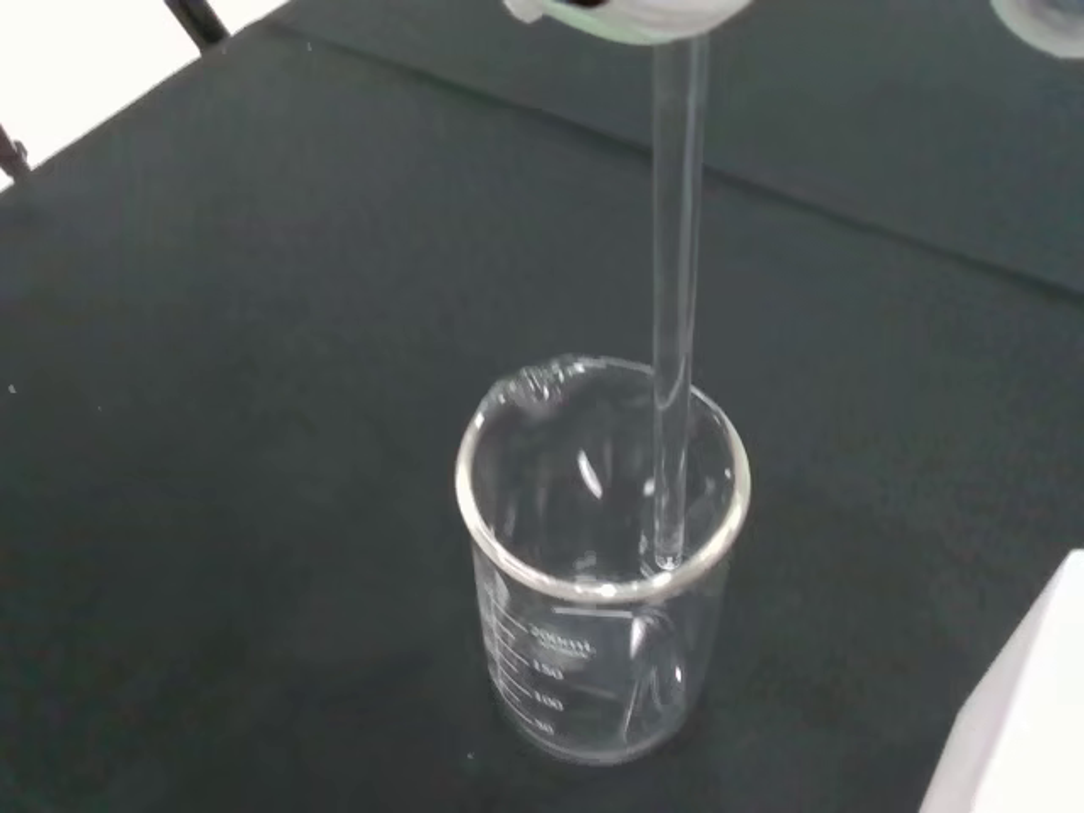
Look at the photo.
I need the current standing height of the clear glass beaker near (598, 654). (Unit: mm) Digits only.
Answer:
95
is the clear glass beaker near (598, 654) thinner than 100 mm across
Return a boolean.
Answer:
True
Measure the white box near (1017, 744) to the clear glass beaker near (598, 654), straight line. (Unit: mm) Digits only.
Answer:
90
